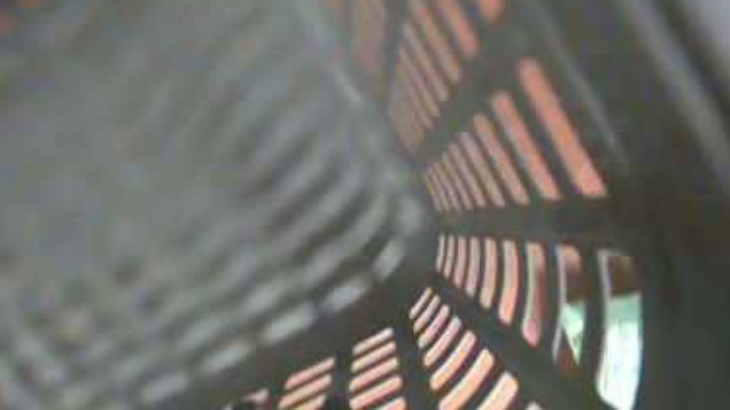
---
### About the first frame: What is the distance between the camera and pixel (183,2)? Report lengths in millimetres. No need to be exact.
About 350 mm from the camera.

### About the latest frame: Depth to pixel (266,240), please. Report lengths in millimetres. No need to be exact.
Pixel (266,240) sits about 349 mm away.

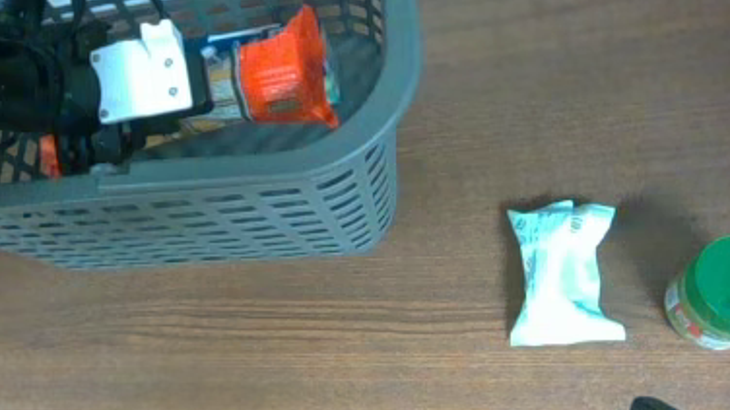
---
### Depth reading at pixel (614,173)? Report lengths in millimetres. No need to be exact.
578 mm from the camera.

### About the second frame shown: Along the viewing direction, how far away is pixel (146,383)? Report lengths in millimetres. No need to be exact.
It's roughly 572 mm from the lens.

